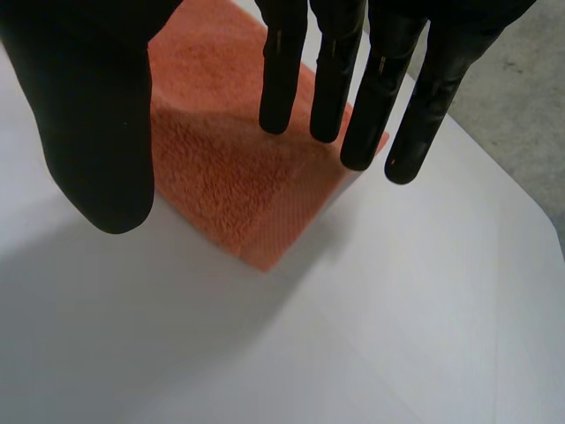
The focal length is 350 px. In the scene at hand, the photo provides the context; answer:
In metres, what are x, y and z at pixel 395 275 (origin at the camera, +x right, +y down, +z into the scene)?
(0.072, 0.041, 0.217)

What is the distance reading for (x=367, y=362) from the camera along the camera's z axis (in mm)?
170

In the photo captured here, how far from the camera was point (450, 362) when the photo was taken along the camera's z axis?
0.668ft

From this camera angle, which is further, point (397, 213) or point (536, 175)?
point (536, 175)

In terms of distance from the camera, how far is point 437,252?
0.264 m

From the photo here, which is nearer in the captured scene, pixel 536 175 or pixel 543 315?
pixel 543 315

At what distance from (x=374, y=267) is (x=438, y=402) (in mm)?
78

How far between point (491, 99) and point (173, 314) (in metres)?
0.609

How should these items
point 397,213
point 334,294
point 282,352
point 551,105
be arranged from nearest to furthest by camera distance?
1. point 282,352
2. point 334,294
3. point 397,213
4. point 551,105

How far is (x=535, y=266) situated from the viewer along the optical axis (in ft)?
1.235

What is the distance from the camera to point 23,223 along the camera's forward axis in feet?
0.381

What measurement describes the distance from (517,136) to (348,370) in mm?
563

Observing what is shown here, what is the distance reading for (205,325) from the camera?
134 millimetres

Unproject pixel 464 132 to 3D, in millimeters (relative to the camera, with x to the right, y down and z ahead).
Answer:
(307, -128, 573)

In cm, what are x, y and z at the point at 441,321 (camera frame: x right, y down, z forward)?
(10.3, 7.1, 21.9)

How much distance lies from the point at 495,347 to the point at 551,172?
1.485 ft

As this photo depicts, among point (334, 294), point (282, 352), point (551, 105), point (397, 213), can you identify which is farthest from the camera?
point (551, 105)

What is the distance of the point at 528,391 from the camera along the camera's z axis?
9.29 inches

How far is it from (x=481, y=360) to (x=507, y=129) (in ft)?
1.547

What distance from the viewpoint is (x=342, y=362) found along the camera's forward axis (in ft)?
0.529

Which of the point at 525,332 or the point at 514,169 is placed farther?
the point at 514,169

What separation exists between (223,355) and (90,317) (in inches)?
1.94

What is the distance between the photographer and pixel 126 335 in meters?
0.117
